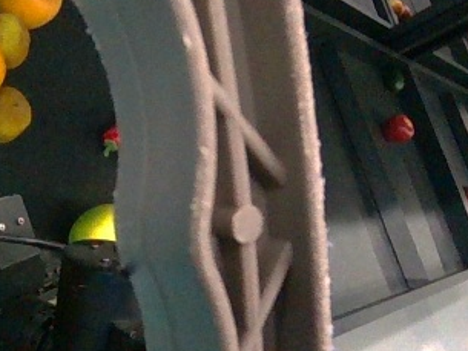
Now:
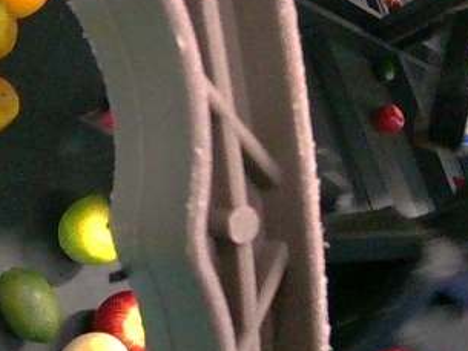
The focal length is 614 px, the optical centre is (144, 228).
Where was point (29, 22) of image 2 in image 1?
[42, 33]
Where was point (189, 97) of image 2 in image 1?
moved
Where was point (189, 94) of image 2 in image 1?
moved
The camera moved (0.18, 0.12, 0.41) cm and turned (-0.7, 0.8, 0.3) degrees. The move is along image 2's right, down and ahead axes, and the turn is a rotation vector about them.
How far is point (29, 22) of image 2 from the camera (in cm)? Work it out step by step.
Same point in image 1: (42, 33)
Lens distortion: small
With the camera's turn undone = (42, 33) rotated by (0.7, -0.8, -0.3) degrees = (32, 25)
Disparity in x = 32 - 29 = 3 px, too small to triangulate
Depth ≈ 76.2 cm
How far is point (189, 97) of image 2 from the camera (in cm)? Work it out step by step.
Same point in image 1: it moved, so can't triangulate
Depth ≈ 6.1 cm
